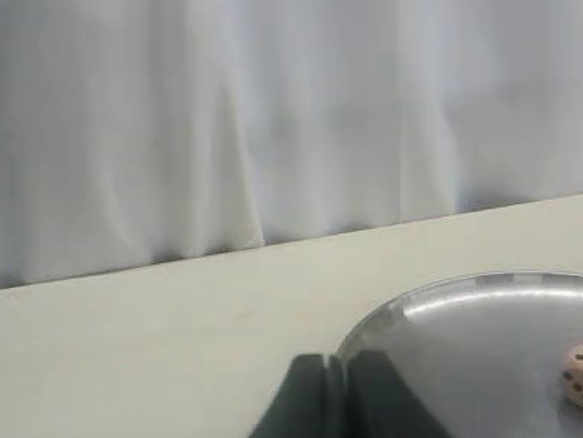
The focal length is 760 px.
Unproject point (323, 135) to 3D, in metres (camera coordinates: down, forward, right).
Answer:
(-0.074, 0.676, 0.029)

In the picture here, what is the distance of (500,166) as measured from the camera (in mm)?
719

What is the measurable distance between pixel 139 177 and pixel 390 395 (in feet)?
1.910

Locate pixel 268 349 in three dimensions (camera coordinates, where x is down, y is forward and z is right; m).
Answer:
(0.092, 0.538, -0.016)

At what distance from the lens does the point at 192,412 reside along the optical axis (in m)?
0.480

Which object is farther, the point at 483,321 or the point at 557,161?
the point at 557,161

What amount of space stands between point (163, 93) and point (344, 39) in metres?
0.156

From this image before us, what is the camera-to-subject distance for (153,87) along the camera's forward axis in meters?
0.628

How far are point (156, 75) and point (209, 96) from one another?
0.145 ft

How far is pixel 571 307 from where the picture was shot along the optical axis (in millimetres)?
522

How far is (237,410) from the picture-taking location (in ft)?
1.557

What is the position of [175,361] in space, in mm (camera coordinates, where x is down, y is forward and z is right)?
(100, 537, -81)

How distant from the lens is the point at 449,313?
533 mm

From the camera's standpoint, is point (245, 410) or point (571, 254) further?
point (571, 254)

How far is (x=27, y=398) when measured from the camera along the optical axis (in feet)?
1.699

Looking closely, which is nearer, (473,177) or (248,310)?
(248,310)

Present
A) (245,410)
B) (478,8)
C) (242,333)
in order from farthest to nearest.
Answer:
1. (478,8)
2. (242,333)
3. (245,410)

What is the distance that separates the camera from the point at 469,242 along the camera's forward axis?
2.168 ft

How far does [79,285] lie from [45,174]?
3.87 inches

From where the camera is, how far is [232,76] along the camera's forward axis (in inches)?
24.74

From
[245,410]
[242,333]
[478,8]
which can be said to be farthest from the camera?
[478,8]

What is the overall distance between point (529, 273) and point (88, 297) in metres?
0.357

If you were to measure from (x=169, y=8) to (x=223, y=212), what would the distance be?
18.0 cm
